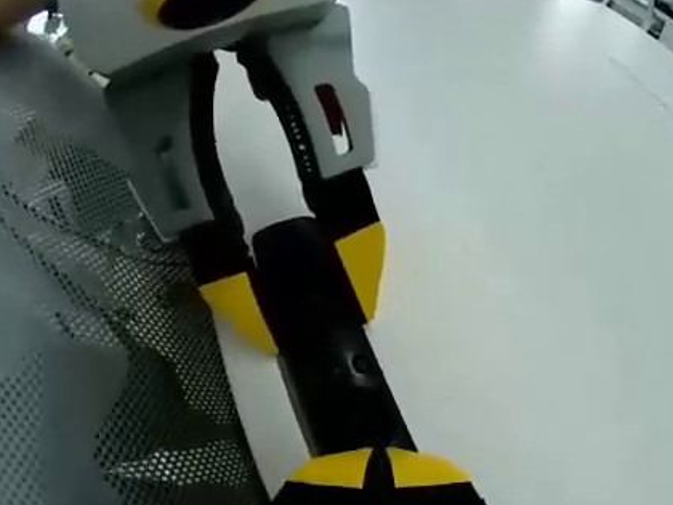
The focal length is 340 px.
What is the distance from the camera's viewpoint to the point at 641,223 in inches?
6.63

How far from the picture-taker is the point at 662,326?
0.129 meters

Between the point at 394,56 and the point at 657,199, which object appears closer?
the point at 657,199

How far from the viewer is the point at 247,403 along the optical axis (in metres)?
0.140

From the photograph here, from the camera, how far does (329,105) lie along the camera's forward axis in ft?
0.375

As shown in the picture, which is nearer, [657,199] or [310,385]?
[310,385]

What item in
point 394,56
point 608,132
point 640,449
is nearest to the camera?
point 640,449

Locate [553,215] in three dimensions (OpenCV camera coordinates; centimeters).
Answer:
(13.4, -2.7, 17.8)

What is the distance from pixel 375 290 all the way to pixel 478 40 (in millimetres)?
356

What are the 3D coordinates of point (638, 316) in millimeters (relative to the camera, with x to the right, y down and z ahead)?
(177, 32, 136)

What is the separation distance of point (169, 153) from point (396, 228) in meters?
0.123

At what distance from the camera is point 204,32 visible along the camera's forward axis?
77mm

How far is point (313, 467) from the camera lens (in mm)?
85

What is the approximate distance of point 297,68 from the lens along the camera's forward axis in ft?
0.339

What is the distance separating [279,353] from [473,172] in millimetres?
160

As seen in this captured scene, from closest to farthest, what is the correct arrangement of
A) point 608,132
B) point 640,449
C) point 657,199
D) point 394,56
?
point 640,449 < point 657,199 < point 608,132 < point 394,56

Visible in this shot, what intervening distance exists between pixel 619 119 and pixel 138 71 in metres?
0.389

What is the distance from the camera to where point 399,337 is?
151 mm

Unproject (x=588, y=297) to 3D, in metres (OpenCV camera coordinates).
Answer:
(0.139, 0.021, 0.147)

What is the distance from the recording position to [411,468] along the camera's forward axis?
80mm

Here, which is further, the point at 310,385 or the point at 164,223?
the point at 310,385

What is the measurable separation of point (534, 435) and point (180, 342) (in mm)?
180

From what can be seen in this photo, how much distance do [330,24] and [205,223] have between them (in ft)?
0.282
